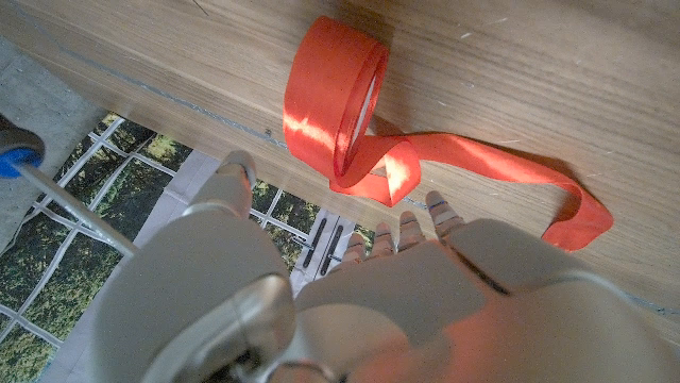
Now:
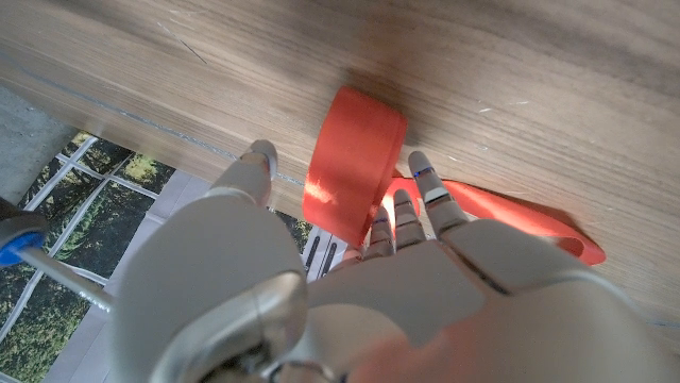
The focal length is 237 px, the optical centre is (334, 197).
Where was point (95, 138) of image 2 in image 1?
[122, 119]
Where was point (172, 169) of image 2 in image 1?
[189, 149]
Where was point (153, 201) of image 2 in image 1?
[171, 178]
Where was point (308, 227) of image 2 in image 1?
[316, 208]
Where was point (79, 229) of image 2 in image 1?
[105, 200]
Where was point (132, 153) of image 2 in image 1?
[154, 134]
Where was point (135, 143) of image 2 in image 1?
[157, 122]
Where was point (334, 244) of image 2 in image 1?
[340, 226]
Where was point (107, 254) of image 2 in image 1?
[129, 225]
